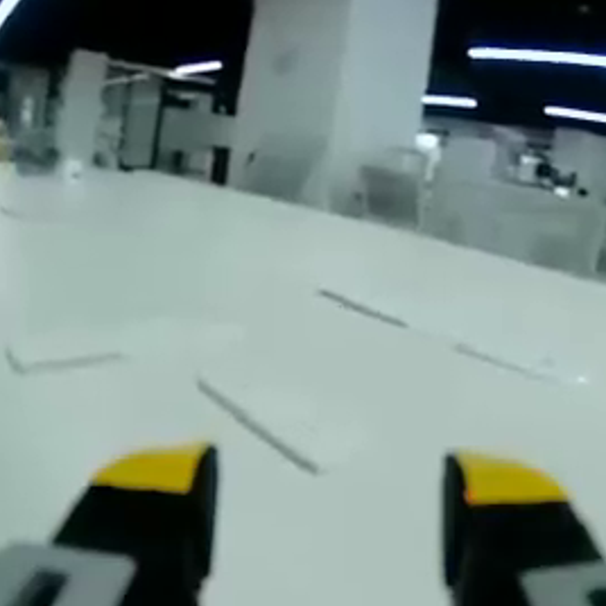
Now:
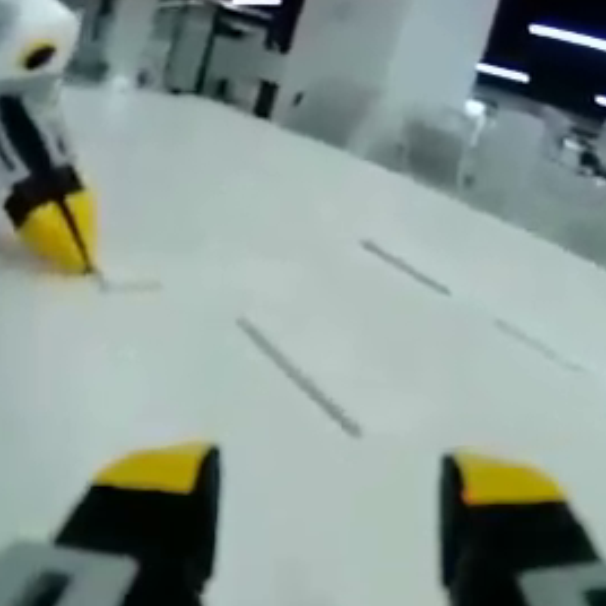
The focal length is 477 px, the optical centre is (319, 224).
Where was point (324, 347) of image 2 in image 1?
[286, 395]
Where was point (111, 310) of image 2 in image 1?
[74, 385]
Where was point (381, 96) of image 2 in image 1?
[329, 144]
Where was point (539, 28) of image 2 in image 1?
[478, 51]
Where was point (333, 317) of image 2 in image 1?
[293, 366]
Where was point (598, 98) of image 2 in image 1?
[546, 109]
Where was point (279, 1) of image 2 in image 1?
[220, 64]
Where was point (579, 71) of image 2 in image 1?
[524, 86]
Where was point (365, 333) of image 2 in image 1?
[326, 377]
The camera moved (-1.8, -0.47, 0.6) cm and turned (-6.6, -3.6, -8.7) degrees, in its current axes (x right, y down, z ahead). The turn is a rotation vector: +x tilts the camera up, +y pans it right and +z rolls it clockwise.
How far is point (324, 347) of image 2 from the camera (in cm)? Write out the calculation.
In image 1: (286, 395)
Lens distortion: too large to triangulate
Depth by eye ≈ 27.1 cm
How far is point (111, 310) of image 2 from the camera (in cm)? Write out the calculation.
In image 1: (74, 385)
Lens distortion: too large to triangulate
Depth by eye ≈ 23.6 cm
